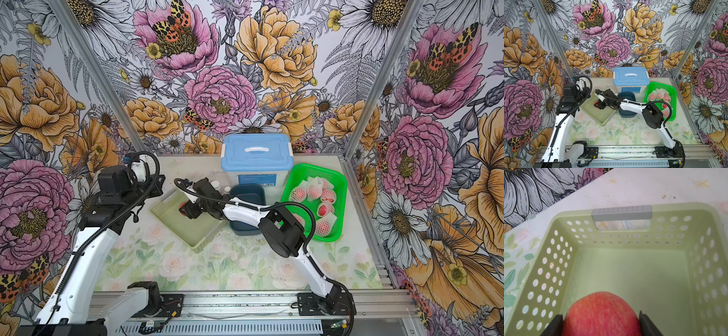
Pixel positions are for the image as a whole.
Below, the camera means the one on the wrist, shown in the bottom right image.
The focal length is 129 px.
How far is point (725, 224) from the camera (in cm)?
21.3
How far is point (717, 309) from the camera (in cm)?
12.1
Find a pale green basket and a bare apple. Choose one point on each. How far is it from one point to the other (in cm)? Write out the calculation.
Pale green basket: pixel (548, 277), depth ≈ 19.1 cm
Bare apple: pixel (601, 325), depth ≈ 7.3 cm
Gap in the image plane ≈ 7.8 cm
Depth gap = 19.1 - 7.3 = 11.8 cm
Straight-line distance = √(gap in the image plane² + depth gap²) = √(7.8² + 11.8²) = 14.1 cm
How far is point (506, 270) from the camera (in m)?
0.285
